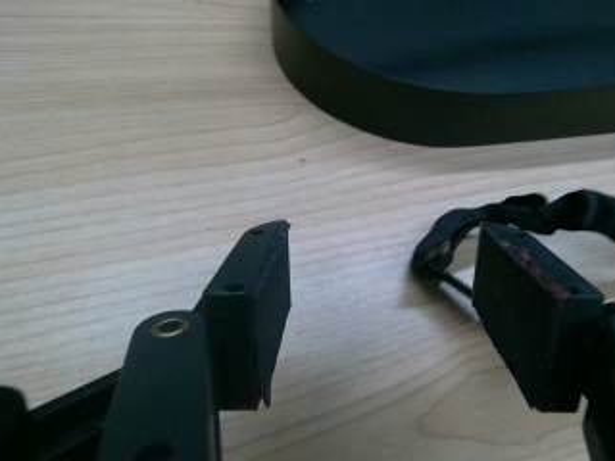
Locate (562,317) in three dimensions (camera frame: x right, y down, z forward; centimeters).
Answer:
(4.3, 1.5, 6.6)

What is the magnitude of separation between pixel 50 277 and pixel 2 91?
96 mm

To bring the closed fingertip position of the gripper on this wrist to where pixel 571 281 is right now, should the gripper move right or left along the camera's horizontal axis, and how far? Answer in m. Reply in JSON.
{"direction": "right", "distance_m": 0.027}

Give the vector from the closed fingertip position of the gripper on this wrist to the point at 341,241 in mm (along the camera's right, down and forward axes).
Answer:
(-7, -4, 36)

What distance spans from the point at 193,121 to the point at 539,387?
0.156 meters

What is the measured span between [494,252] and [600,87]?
11.7 centimetres

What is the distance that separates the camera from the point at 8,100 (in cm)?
18.0

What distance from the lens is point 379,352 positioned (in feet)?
0.417

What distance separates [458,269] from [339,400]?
6.1cm

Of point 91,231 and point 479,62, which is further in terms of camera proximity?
point 479,62

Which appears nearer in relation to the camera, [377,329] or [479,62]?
[377,329]

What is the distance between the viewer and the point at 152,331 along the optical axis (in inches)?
2.70

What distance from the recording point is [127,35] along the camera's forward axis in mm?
207

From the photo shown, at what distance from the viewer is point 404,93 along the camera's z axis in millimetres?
154

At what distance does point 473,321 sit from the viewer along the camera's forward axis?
13.3 cm

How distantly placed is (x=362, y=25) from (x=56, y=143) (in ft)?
0.500

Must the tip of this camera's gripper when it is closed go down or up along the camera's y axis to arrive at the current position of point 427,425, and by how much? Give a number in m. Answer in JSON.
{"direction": "down", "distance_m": 0.048}

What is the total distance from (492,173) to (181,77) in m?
0.143

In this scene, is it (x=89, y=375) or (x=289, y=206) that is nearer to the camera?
(x=89, y=375)

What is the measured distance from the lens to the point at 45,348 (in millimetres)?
126

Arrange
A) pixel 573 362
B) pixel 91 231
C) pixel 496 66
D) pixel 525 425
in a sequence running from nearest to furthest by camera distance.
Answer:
pixel 573 362, pixel 525 425, pixel 91 231, pixel 496 66

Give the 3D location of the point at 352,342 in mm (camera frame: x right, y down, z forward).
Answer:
(14, 35, 129)

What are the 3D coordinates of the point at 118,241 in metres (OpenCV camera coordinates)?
(-0.063, 0.004, 0.146)

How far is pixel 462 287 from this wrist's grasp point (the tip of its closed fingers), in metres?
0.040

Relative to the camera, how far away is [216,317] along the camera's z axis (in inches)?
2.87

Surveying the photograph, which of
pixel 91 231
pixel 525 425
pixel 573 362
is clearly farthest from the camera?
pixel 91 231

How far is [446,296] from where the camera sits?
0.451 ft
